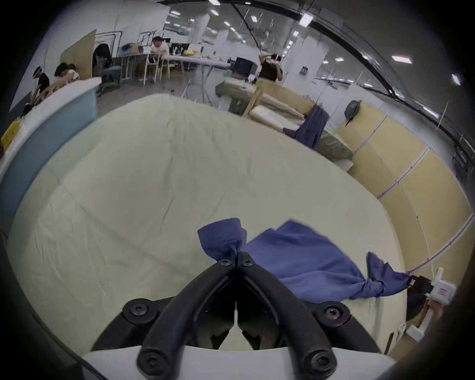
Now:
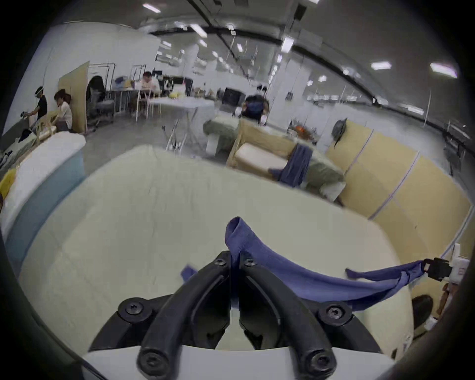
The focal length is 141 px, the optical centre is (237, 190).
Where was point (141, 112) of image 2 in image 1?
[149, 77]
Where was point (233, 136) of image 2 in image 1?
[247, 98]
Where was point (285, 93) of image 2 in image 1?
[300, 67]
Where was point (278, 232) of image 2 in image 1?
[300, 177]
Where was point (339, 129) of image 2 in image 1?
[352, 109]
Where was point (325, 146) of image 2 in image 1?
[336, 124]
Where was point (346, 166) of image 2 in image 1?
[356, 146]
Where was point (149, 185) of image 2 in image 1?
[167, 121]
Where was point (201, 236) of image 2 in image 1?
[224, 165]
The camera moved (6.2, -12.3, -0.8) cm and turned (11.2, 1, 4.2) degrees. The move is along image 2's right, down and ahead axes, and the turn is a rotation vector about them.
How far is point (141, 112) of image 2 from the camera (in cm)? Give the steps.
In image 1: (149, 77)
Lens distortion: too large to triangulate
Depth ≈ 268.2 cm
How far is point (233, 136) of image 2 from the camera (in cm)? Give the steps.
In image 1: (247, 98)
Lens distortion: too large to triangulate
Depth ≈ 160.6 cm
